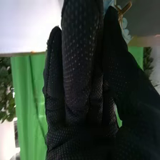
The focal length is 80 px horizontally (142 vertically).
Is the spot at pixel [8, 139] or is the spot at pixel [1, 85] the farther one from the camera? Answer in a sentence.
Between the spot at pixel [8, 139] and the spot at pixel [1, 85], the greater distance from the camera belongs to the spot at pixel [8, 139].
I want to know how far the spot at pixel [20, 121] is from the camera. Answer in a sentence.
The spot at pixel [20, 121] sits 114.9 cm from the camera.
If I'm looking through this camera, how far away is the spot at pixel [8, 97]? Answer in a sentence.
The distance between the lens and the spot at pixel [8, 97] is 233.5 cm.
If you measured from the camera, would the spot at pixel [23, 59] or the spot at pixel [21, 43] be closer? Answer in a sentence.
Of the spot at pixel [21, 43] and the spot at pixel [23, 59], the one nearer the lens is the spot at pixel [21, 43].
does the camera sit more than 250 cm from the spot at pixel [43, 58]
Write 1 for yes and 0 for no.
0
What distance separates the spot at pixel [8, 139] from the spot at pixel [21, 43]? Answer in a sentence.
Between the spot at pixel [8, 139] and the spot at pixel [21, 43], the distance is 325.5 cm.
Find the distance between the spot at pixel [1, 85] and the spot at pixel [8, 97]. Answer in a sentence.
The segment joining the spot at pixel [1, 85] and the spot at pixel [8, 97] has a length of 27.8 cm.
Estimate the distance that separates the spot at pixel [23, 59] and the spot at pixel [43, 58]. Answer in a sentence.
distance from the spot at pixel [23, 59] to the spot at pixel [43, 58] is roughly 28.0 cm
